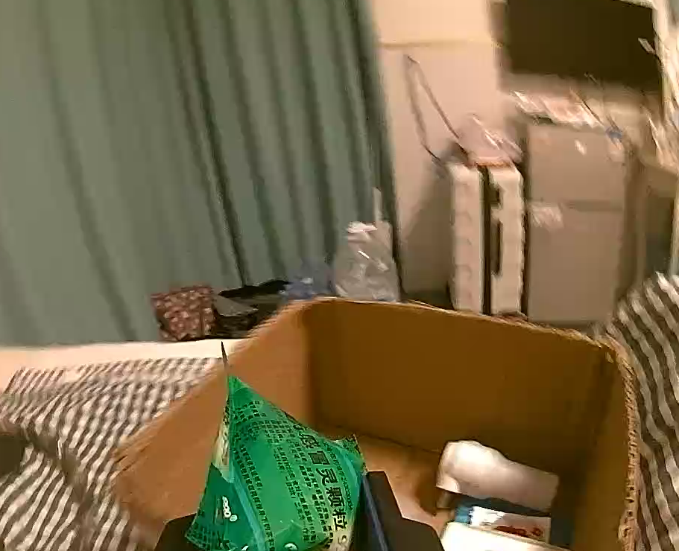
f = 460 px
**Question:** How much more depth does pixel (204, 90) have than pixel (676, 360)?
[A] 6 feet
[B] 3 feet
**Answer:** [A]

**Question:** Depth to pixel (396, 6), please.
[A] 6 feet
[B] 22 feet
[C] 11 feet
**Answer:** [A]

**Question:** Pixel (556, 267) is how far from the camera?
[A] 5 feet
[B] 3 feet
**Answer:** [A]

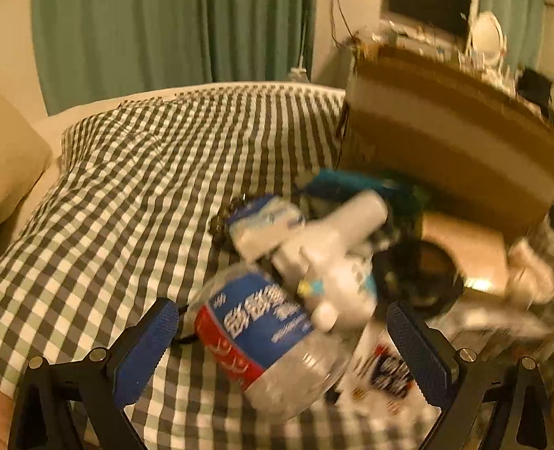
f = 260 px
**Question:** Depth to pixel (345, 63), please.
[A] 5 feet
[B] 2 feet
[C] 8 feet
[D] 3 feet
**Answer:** [A]

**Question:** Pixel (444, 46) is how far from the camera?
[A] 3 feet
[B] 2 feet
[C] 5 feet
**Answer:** [C]

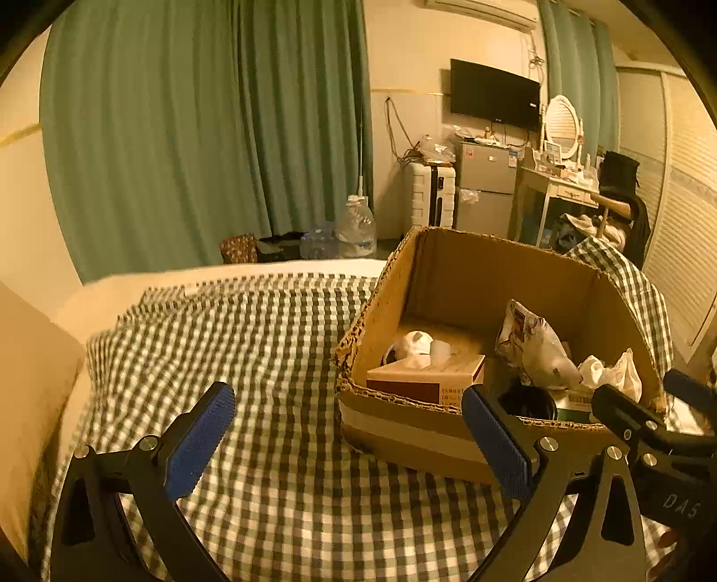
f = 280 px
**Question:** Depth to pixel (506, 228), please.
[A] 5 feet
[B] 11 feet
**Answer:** [A]

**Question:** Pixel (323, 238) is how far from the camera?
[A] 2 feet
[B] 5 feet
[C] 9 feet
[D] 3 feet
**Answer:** [B]

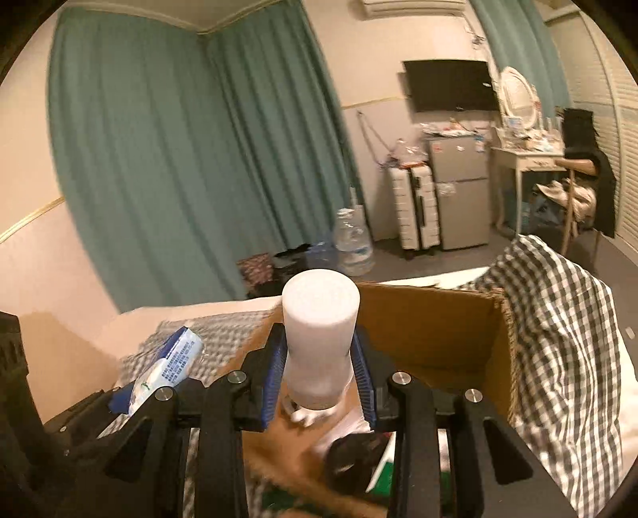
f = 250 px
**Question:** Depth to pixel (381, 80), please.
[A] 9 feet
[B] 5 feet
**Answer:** [B]

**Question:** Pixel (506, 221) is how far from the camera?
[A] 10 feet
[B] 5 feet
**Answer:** [B]

